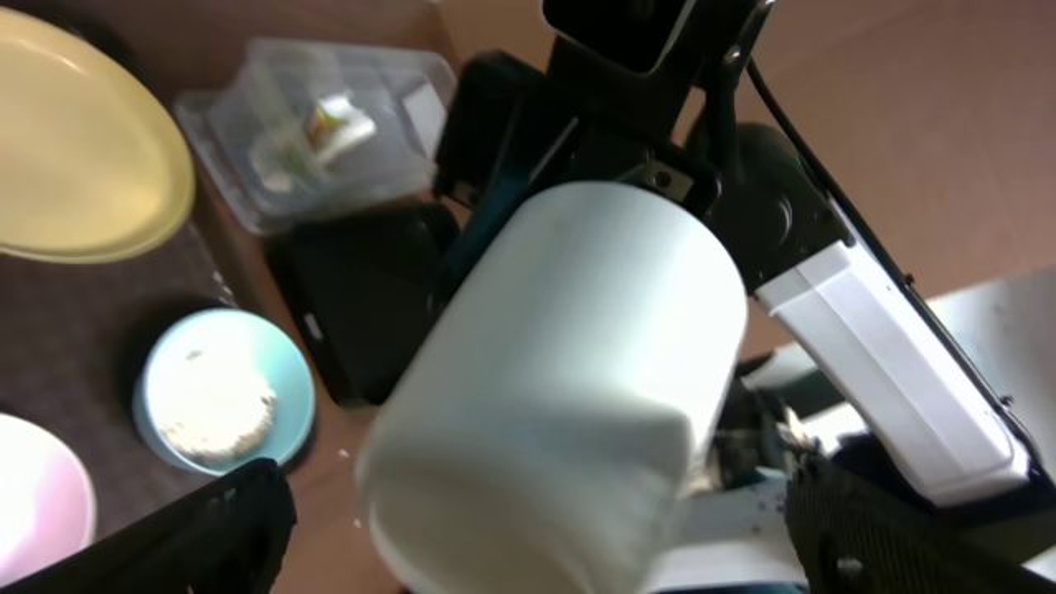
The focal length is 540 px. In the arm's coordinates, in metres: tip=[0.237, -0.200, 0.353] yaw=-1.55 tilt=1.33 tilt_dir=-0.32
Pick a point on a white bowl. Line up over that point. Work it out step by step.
White bowl: at (45, 484)
Where the gripper would land: (526, 487)
Offset right in the picture ≈ -0.001 m
Offset up in the picture ≈ 0.067 m
Picture right, in the arm's axes = (cos(yaw), sin(yaw)) = (cos(-1.55), sin(-1.55)) = (0.021, -1.000)
Picture up, in the arm's axes = (-sin(yaw), cos(yaw)) = (1.000, 0.021)
Move = offset right × picture right + offset up × picture up = -0.001 × (0.021, -1.000) + 0.067 × (1.000, 0.021) = (0.067, 0.002) m
Goal = tip + move = (0.237, -0.200) + (0.067, 0.002) = (0.304, -0.198) m
Length of the move = √(0.067² + 0.002²) = 0.067 m
Already lined up (within 0.02 m)? 0.067 ≥ 0.02, so no
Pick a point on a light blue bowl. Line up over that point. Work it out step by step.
Light blue bowl: at (218, 330)
Where the gripper would land: (526, 487)
Offset right in the picture ≈ 0.049 m (measured parallel to the ground, though from here the point appears left of the landing spot)
Offset up in the picture ≈ 0.204 m
Picture right, in the arm's axes = (cos(yaw), sin(yaw)) = (cos(-1.55), sin(-1.55)) = (0.021, -1.000)
Picture up, in the arm's axes = (-sin(yaw), cos(yaw)) = (1.000, 0.021)
Move = offset right × picture right + offset up × picture up = 0.049 × (0.021, -1.000) + 0.204 × (1.000, 0.021) = (0.205, -0.045) m
Goal = tip + move = (0.237, -0.200) + (0.205, -0.045) = (0.442, -0.245) m
Length of the move = √(0.205² + (-0.045)²) = 0.210 m
Already lined up (within 0.02 m)? 0.210 ≥ 0.02, so no
